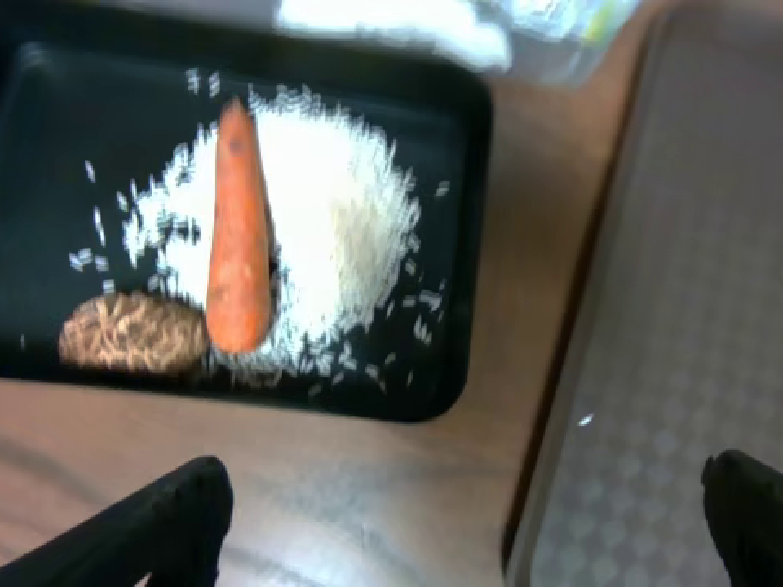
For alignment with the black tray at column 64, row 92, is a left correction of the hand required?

Yep.

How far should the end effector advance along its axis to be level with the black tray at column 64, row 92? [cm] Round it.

Roughly 23 cm.

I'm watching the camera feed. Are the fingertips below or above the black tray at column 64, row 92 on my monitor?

Below.

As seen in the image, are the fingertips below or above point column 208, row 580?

Above.

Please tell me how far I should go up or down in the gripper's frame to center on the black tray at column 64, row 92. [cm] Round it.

Up 5 cm.

